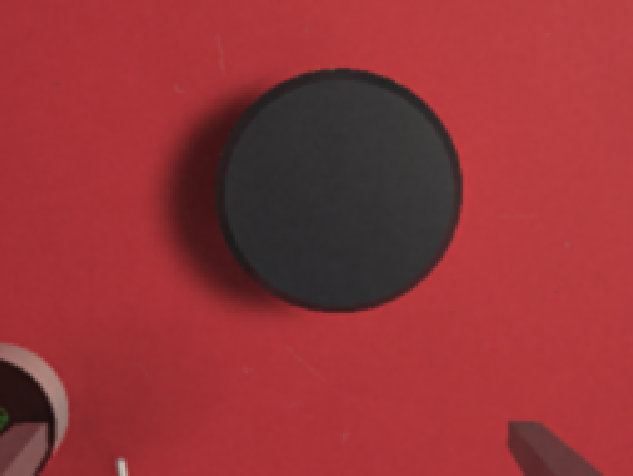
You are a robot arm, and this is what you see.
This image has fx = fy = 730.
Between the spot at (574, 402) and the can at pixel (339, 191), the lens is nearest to the can at pixel (339, 191).
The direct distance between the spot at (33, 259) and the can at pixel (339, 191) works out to 12.8 cm.
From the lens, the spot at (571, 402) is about 30.3 cm away.
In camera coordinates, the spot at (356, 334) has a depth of 29.5 cm.
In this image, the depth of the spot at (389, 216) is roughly 25.0 cm.
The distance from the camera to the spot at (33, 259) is 28.5 cm.
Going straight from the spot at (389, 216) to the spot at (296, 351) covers 7.6 cm.
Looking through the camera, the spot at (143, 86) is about 27.3 cm away.
